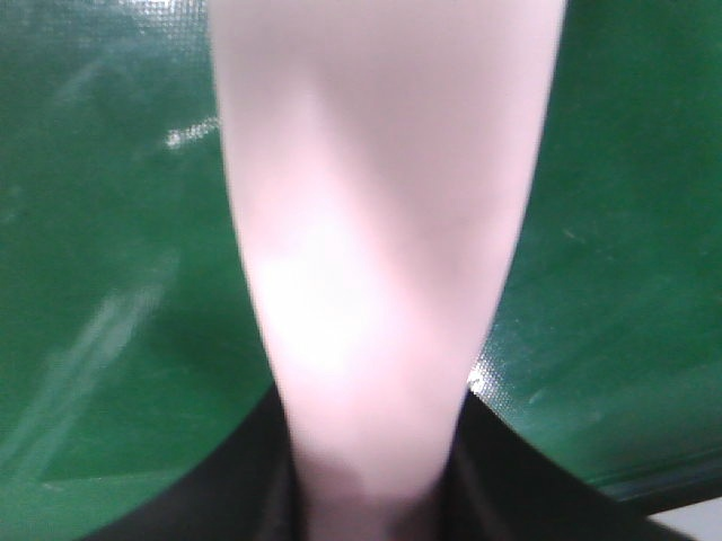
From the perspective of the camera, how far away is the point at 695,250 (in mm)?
150

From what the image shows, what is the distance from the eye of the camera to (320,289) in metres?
0.084

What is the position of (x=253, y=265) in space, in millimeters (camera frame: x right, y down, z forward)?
(-18, 2, 90)

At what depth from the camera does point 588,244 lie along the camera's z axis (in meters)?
0.147

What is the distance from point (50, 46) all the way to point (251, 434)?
0.293ft

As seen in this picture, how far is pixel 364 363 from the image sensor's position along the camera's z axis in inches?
3.32

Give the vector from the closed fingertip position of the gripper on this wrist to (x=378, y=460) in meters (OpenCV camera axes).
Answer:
(0.002, 0.001, -0.037)

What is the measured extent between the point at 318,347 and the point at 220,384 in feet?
0.288

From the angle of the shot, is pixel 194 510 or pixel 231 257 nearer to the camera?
pixel 194 510

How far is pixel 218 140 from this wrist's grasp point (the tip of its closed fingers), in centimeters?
6.4

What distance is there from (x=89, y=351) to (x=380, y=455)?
103 mm

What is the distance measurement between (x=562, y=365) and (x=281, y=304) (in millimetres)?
111

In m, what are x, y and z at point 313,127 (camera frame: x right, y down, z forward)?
(-0.007, -0.017, 0.078)

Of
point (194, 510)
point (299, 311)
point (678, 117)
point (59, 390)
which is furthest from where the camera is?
point (59, 390)

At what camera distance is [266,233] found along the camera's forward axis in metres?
0.086

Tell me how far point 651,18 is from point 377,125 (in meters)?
0.084

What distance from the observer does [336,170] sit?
0.079 meters

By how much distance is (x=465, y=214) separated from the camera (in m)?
0.081

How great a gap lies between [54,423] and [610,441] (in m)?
0.172

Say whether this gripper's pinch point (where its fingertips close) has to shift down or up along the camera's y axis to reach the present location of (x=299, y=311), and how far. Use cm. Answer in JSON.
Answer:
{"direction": "up", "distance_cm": 2.1}

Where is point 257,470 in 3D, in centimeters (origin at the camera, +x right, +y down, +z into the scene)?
(-1.4, 2.9, 7.3)

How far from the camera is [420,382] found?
0.280 ft

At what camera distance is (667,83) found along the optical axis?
0.128 m

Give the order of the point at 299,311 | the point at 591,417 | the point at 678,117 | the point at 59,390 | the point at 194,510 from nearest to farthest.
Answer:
1. the point at 194,510
2. the point at 299,311
3. the point at 678,117
4. the point at 59,390
5. the point at 591,417

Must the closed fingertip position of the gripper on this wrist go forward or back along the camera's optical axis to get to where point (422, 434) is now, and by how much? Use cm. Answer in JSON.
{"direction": "back", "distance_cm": 3.8}

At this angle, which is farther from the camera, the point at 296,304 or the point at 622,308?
the point at 622,308
